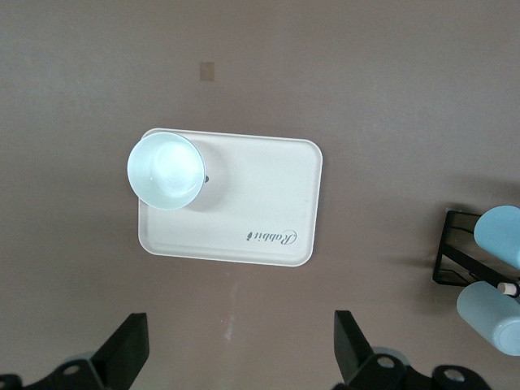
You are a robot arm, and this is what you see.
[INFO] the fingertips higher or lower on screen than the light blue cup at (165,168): lower
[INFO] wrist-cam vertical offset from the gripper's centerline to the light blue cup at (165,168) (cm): up 8.0
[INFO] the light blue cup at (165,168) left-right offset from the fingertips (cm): left 15.2
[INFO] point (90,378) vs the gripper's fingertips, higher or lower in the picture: lower
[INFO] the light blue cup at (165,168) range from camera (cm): 52.3
